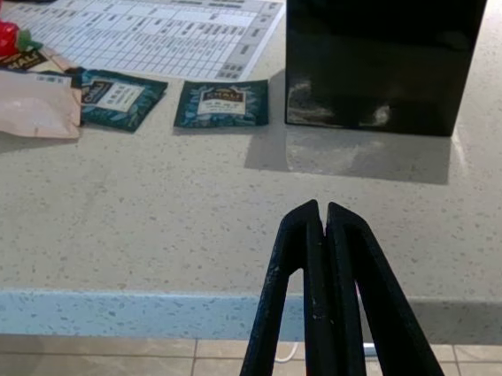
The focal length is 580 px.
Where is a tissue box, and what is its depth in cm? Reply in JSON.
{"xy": [387, 26], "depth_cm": 40.4}
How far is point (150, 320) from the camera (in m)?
0.343
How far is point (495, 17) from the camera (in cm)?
64.4
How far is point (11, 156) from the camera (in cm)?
43.2
